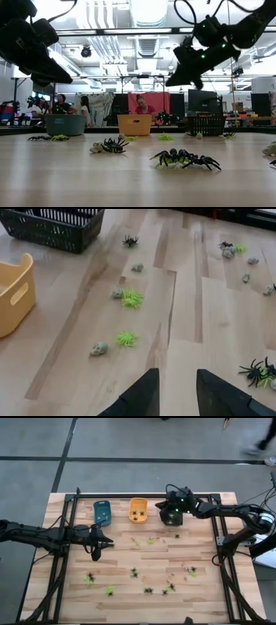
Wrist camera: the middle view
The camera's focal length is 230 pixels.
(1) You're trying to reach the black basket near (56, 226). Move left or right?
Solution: Left
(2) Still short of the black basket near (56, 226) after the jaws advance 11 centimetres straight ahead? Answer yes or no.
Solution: Yes
